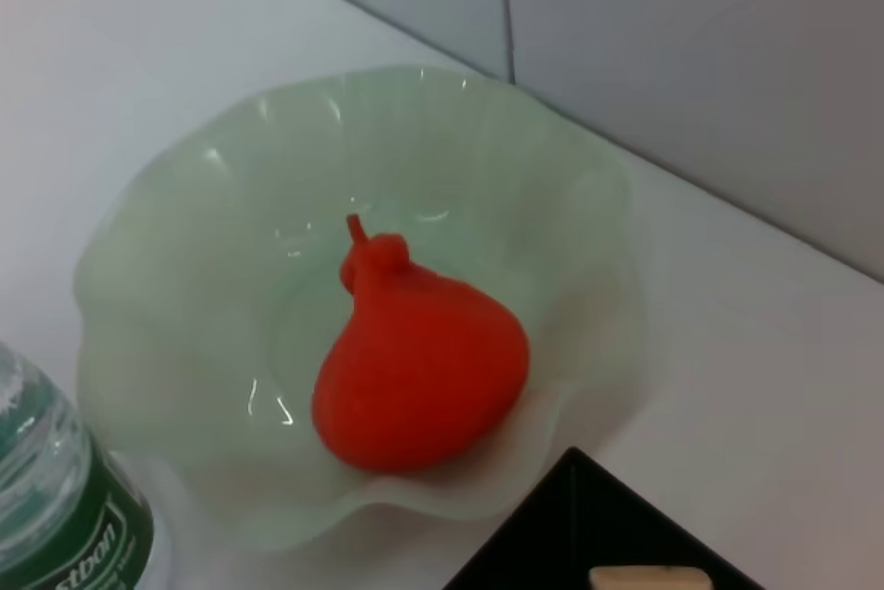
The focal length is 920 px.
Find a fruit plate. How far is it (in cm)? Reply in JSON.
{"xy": [213, 298], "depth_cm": 39.1}
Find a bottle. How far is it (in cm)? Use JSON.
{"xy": [29, 509], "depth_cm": 24.9}
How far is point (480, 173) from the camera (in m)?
0.413
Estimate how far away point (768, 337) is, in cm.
36.6
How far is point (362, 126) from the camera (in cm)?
41.7
